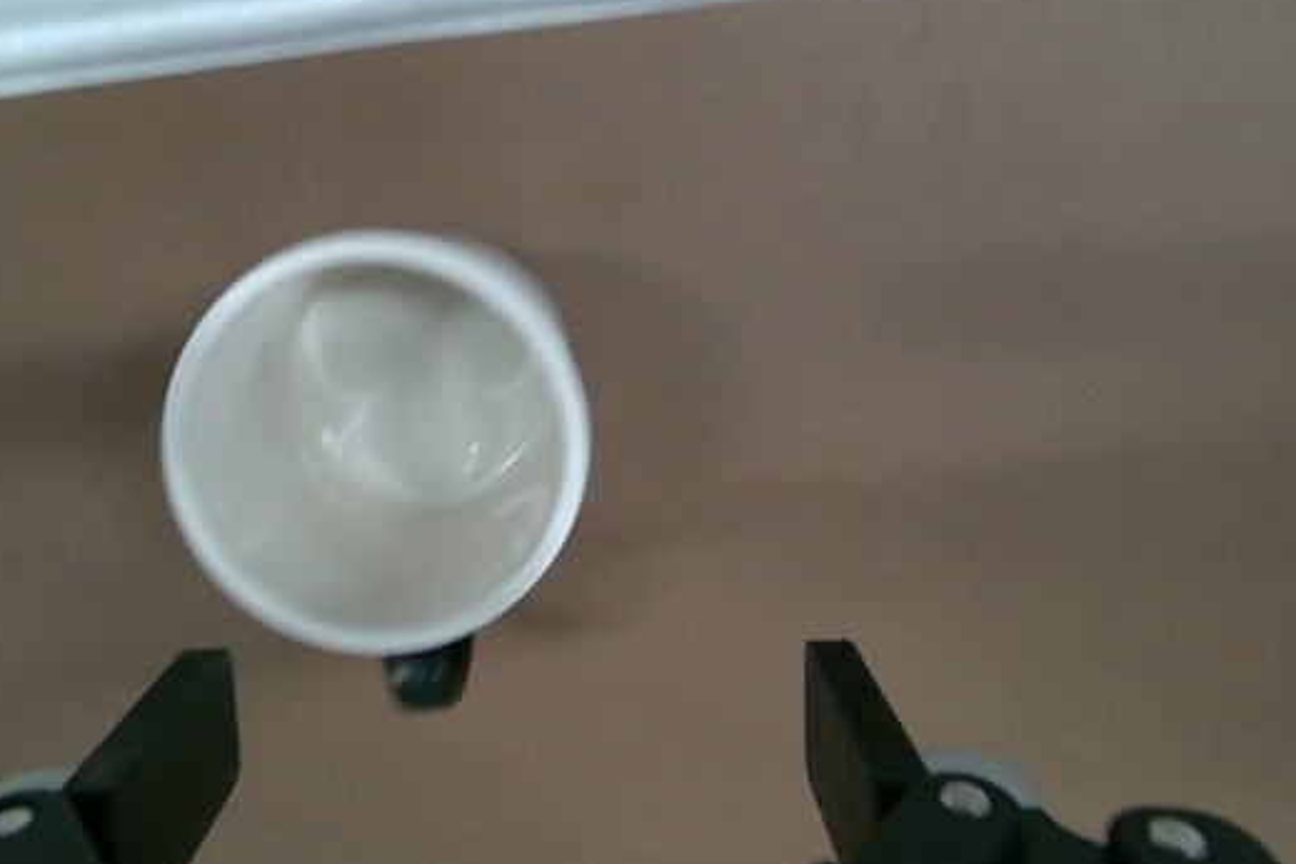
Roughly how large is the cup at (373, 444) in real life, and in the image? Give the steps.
Physical size ≈ 12.1 cm
Opposite edges: (267, 623), (491, 248)
Apparent size = √((491 - 267)² + (623 - 248)²) = 437 px
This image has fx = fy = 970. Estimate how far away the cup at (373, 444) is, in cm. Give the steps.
Depth = focal length × physical size / apparent size = 970 × 12.1 / 437 = 26.9 cm
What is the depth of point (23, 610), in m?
0.307
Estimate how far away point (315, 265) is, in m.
0.264
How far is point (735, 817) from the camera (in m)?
0.317
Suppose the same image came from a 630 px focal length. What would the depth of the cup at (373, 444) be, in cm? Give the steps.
Depth = focal length × physical size / apparent size = 630 × 12.1 / 437 = 17.4 cm
